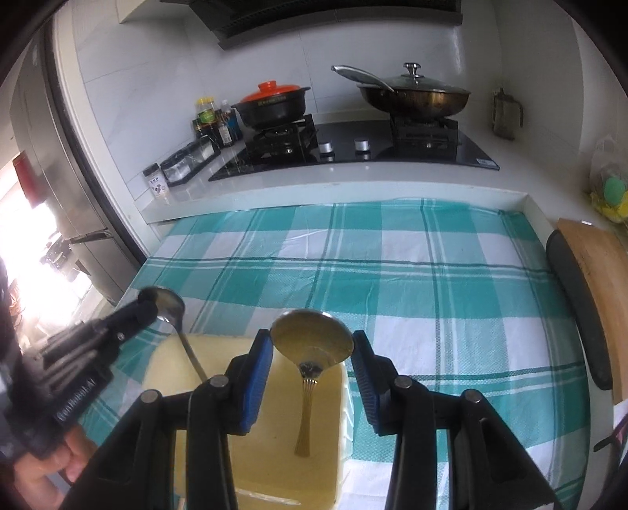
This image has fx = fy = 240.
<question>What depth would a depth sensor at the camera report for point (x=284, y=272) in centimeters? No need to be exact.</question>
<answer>about 37 centimetres</answer>
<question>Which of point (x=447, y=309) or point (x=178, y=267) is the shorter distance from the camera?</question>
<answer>point (x=447, y=309)</answer>
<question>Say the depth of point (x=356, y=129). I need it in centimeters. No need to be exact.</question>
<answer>about 67 centimetres</answer>
